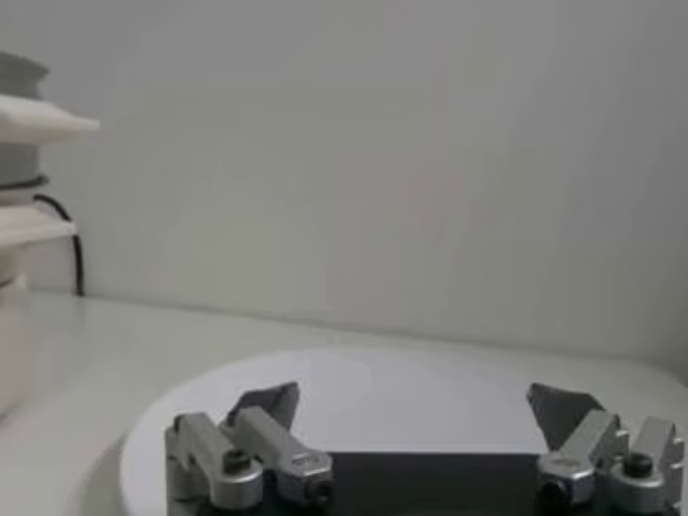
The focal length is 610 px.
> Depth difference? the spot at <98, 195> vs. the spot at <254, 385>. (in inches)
~10 in.
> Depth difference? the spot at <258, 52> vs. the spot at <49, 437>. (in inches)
~9 in.
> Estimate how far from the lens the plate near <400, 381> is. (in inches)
~19 in.
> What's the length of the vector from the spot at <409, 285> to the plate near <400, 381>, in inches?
~7 in.
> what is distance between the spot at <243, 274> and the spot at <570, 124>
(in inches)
~15 in.
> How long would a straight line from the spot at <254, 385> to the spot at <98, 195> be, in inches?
~14 in.
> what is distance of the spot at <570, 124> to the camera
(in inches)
~24 in.
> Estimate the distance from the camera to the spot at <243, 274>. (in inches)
~26 in.
